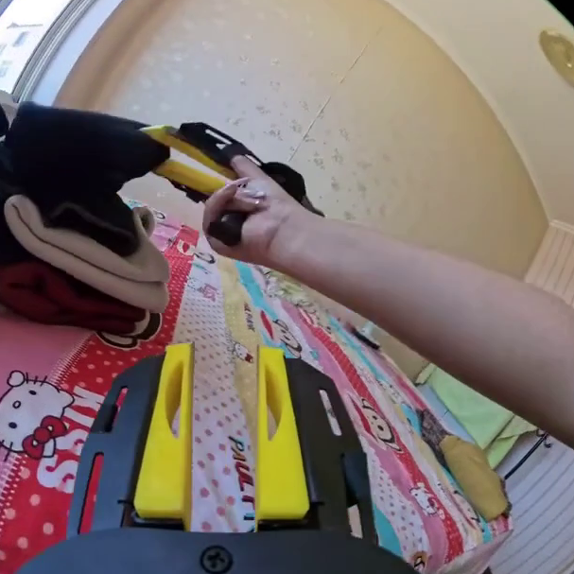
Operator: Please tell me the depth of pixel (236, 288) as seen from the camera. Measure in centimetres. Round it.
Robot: 102
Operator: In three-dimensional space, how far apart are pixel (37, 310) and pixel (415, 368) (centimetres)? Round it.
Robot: 301
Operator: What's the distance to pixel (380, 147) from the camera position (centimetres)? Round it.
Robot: 196
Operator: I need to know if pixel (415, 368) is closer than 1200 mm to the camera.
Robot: No.
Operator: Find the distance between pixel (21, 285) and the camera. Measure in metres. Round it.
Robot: 0.22
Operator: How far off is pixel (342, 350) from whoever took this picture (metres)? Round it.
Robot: 1.26
